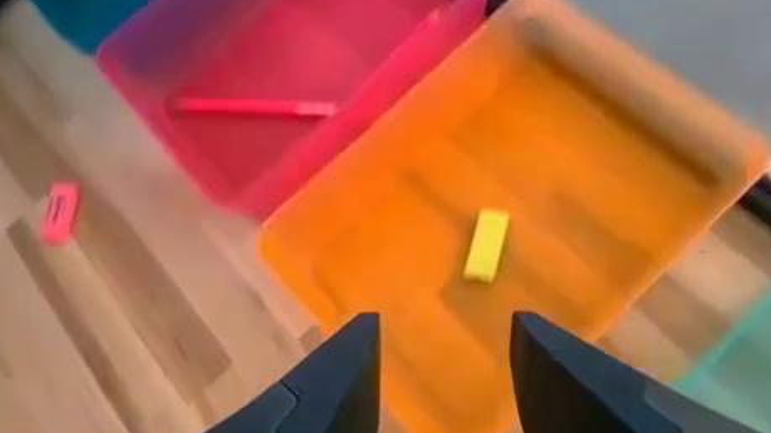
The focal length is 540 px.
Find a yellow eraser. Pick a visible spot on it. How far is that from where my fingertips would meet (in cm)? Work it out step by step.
Where the fingertips would meet: at (453, 334), depth: about 10.9 cm
Yellow eraser: at (484, 247), depth: about 36.8 cm
Forward = object depth - fingertip depth = 36.8 - 10.9 = 25.9 cm
Right of the fingertips: about 4.6 cm
Down from the fingertips: about -1.5 cm
Distance = sqrt(forward^2 + right^2 + down^2) = sqrt(25.9^2 + 4.6^2 + (-1.5)^2) = 26.3 cm
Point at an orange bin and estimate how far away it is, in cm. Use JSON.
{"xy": [593, 156], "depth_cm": 38.2}
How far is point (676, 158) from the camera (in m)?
0.37
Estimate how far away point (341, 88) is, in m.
0.43
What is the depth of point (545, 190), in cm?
38.1
